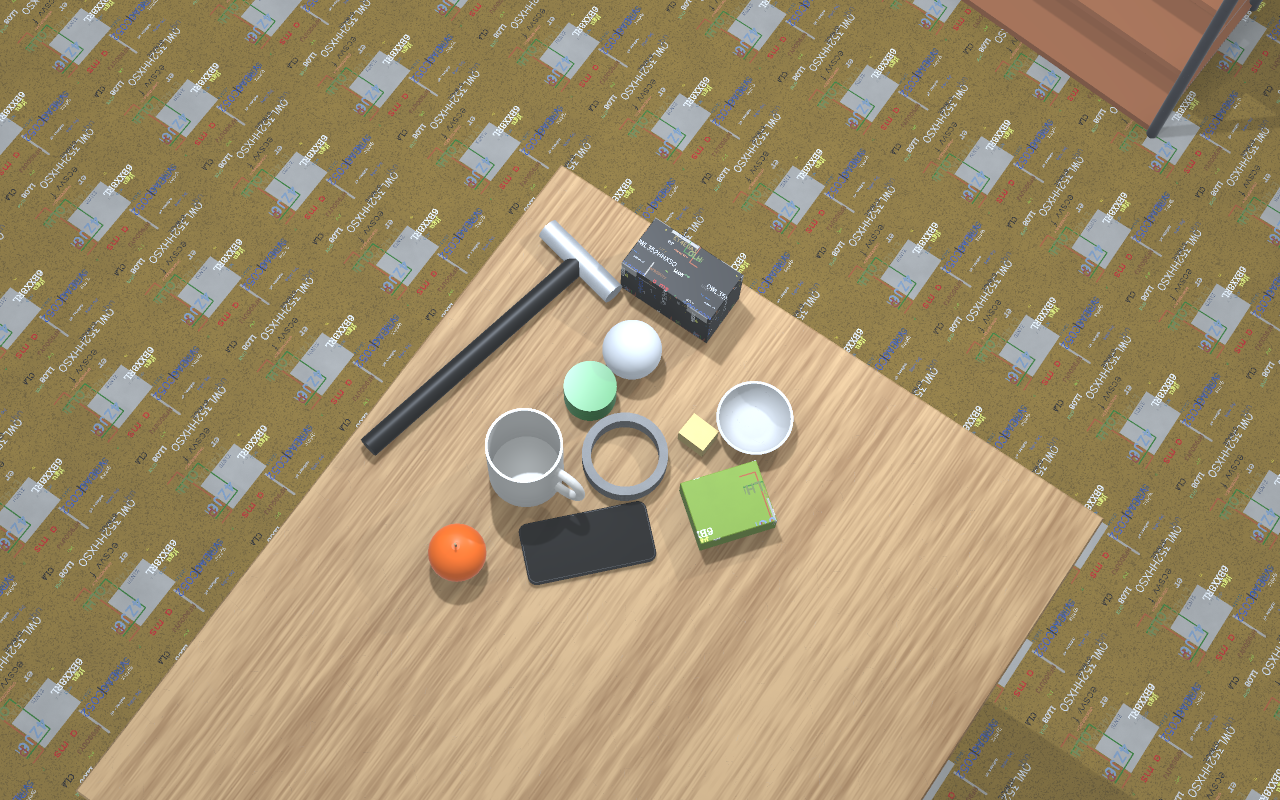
Length of the straight line joining the mug near (528,459) and the phone near (587,543)?
Answer: The distance is about 0.12m.
What's the camera's distance to the bowl near (754,417)?
Answer: Roughly 2.39m from the viewpoint.
The phone near (587,543) or the spot at pixel (86,56), farther from camera?
Answer: The spot at pixel (86,56) is further.
